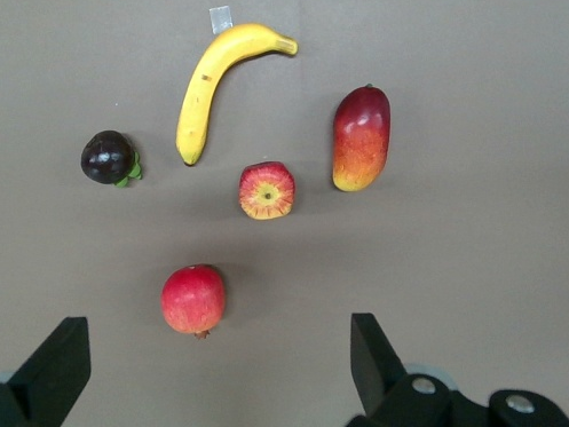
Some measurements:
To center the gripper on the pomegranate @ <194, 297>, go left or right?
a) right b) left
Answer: b)
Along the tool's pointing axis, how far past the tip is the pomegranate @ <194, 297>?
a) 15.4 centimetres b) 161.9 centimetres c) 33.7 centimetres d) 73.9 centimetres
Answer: c)
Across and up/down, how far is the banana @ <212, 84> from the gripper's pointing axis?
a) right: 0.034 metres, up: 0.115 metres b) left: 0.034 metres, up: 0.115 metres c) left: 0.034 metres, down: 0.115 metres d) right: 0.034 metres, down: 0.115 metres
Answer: b)
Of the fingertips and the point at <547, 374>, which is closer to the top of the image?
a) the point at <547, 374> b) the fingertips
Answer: b)
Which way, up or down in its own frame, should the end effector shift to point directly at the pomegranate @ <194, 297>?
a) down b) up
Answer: a)
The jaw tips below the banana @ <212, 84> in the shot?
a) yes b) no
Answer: a)
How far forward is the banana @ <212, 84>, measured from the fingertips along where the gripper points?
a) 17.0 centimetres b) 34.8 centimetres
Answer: b)
